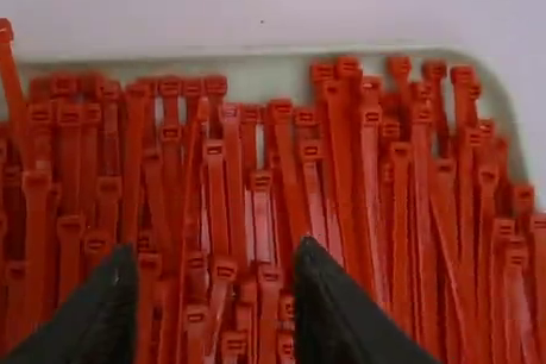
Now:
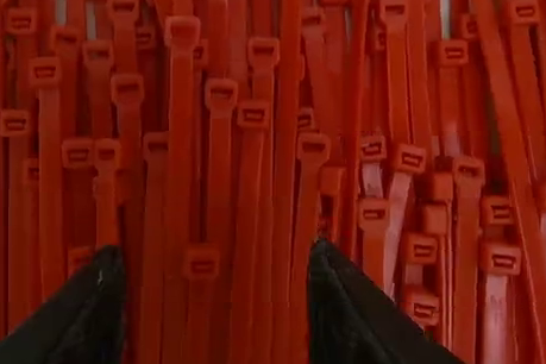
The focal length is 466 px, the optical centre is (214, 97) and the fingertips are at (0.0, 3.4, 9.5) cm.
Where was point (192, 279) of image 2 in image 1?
out of view
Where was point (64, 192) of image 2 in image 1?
out of view
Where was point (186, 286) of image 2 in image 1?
out of view
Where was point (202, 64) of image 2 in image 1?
[57, 201]
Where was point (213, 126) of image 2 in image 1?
[63, 255]
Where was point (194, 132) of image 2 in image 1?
[48, 260]
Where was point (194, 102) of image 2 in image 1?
[48, 235]
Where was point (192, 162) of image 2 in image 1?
[46, 285]
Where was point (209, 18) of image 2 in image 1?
[63, 164]
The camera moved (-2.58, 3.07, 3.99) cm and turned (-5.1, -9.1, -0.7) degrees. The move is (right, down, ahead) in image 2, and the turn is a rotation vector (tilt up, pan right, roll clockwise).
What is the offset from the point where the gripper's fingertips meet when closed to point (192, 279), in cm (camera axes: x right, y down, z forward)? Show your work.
Match in image 1: out of view, so can't triangulate
Estimated depth ≈ 12.2 cm
Right of the camera = (x − centre x) × depth ÷ focal length = (192 − 214) × 12.2 ÷ 466 = -0.6 cm
Down from the camera = (y − centre y) × depth ÷ focal length = (279 − 97) × 12.2 ÷ 466 = 4.8 cm
From the fingertips = (right, down, depth) − fingertips = (-0.6, 4.8, 12.2) − (0.0, 3.4, 9.5) = (-0.6, 1.4, 2.7) cm
Between the fingers? no
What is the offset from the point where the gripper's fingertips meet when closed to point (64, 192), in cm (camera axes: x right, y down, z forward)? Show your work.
Match in image 1: out of view, so can't triangulate
Estimated depth ≈ 12.6 cm
Right of the camera = (x − centre x) × depth ÷ focal length = (64 − 214) × 12.6 ÷ 466 = -4.1 cm
Down from the camera = (y − centre y) × depth ÷ focal length = (192 − 97) × 12.6 ÷ 466 = 2.6 cm
From the fingertips = (right, down, depth) − fingertips = (-4.1, 2.6, 12.6) − (0.0, 3.4, 9.5) = (-4.1, -0.8, 3.1) cm
Between the fingers? no
